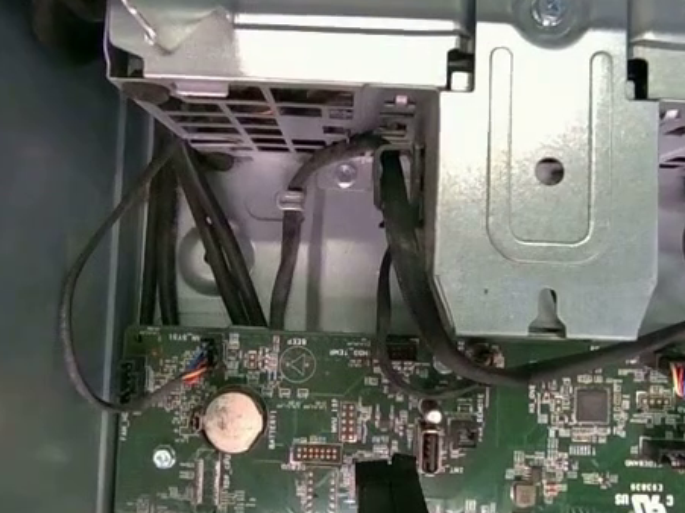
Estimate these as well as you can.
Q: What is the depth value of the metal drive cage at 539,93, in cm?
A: Close to 12.8 centimetres.
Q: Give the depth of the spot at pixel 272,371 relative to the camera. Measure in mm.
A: 209 millimetres.
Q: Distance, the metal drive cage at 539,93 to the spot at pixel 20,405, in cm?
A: That's roughly 14.4 centimetres.
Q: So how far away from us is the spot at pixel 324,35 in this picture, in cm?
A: It's 13.0 centimetres away.
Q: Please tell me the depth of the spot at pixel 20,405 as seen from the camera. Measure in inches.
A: I'd say 6.0 inches.
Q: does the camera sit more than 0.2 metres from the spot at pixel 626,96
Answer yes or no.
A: No.
